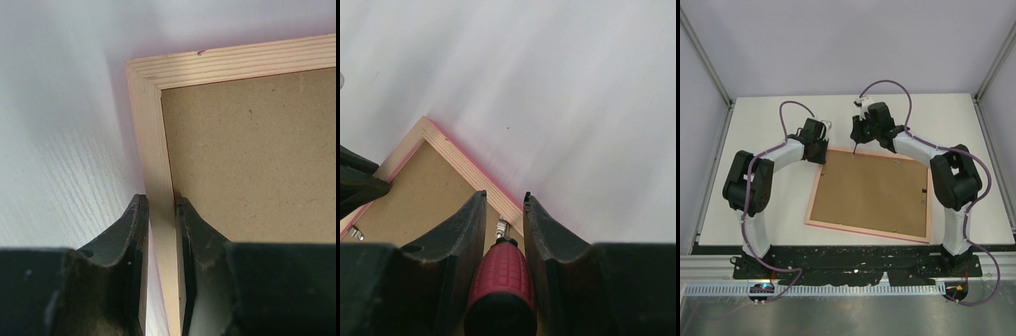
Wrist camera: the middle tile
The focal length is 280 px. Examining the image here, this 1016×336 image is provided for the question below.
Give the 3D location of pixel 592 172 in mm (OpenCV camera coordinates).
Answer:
(70, 4, 226)

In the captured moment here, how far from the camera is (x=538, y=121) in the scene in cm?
24.0

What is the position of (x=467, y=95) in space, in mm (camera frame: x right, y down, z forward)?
(-38, -68, 257)

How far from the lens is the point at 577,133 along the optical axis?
23.1 centimetres

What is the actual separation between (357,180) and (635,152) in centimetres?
21.4

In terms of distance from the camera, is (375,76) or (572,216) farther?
(375,76)

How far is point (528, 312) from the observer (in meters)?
0.08

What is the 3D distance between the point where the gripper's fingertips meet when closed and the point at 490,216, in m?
0.09

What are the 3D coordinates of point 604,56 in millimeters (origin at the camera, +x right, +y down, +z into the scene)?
(82, -95, 231)

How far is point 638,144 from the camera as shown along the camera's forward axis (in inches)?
8.63

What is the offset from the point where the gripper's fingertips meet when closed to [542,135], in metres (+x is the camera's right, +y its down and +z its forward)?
(0.032, -0.046, 0.088)

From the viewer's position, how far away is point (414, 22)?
27.7 cm

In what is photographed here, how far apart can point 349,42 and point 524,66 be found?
7.77 inches

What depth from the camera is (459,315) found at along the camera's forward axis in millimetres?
76

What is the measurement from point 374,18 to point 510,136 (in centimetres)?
19.9

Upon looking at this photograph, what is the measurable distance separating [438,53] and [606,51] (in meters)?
0.16

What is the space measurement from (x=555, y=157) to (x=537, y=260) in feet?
0.52

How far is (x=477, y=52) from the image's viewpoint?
258mm

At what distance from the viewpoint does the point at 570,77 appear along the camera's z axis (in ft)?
0.78

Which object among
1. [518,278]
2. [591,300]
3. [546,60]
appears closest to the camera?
[591,300]

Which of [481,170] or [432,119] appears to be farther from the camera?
[432,119]

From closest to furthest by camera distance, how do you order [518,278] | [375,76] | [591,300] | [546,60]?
1. [591,300]
2. [518,278]
3. [546,60]
4. [375,76]

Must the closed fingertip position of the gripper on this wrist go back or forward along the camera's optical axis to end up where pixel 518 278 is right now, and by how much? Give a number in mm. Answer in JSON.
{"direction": "back", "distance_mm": 59}

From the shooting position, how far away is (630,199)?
0.713 feet

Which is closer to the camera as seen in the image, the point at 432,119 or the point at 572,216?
the point at 572,216

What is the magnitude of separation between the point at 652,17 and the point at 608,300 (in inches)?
10.25

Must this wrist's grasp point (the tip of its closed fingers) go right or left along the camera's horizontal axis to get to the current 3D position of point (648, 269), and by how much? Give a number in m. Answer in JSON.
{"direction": "right", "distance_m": 0.019}
